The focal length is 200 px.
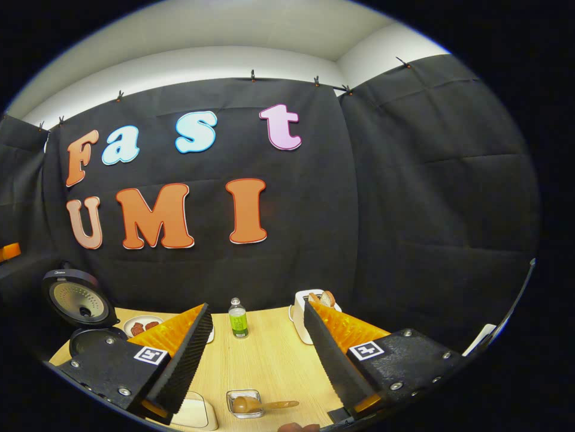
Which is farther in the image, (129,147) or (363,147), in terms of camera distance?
(363,147)

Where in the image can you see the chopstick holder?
[245,403]

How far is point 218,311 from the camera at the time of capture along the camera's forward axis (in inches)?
28.85

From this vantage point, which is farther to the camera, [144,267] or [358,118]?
[358,118]

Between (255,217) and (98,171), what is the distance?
2.593 feet

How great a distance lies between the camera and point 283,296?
81.7 centimetres

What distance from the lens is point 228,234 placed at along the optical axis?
73.0 centimetres

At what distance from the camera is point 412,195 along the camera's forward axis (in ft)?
2.122

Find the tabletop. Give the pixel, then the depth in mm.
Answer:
[264,360], 419 mm

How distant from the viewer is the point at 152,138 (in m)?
0.602

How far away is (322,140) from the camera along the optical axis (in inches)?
33.01

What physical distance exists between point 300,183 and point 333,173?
17.8 centimetres

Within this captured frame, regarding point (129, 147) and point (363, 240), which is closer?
point (129, 147)

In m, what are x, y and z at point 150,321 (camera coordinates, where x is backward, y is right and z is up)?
(-0.534, -0.552, -0.512)

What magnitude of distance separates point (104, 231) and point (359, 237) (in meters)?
1.211

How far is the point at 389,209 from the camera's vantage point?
2.449ft

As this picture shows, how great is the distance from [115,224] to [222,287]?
0.576m

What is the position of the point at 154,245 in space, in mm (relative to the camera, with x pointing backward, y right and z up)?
(-638, -541, -139)

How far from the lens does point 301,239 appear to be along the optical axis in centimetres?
81.9
